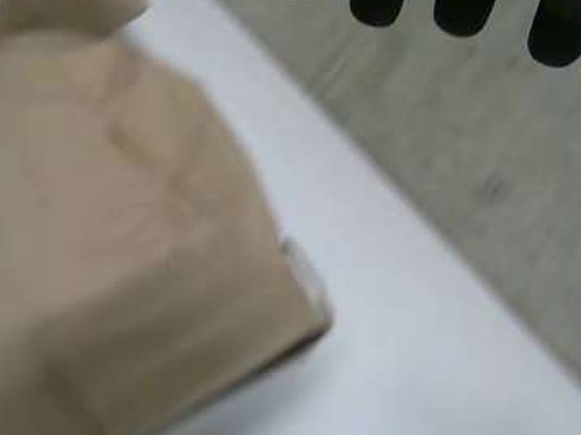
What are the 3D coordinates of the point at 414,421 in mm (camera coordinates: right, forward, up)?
(76, 396, -126)

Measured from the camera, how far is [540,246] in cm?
63.2

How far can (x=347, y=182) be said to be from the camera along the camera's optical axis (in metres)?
0.61

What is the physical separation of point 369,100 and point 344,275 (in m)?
0.28

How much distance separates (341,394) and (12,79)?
0.26 m

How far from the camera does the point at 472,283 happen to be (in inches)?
25.19

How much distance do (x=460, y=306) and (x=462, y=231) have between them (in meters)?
0.11

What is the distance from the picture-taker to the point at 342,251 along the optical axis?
503 millimetres

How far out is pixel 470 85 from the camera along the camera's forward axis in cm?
64.1

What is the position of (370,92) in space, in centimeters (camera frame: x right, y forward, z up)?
(8.4, 69.1, 13.2)

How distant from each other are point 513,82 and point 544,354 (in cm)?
26.4

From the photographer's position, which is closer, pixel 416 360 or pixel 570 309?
pixel 416 360

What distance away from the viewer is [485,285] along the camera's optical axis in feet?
2.16

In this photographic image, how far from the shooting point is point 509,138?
2.070 feet

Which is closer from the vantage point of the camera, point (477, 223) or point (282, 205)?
point (282, 205)

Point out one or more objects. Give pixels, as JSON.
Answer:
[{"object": "tan garment", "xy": [45, 340]}]

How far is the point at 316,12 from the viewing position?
705mm
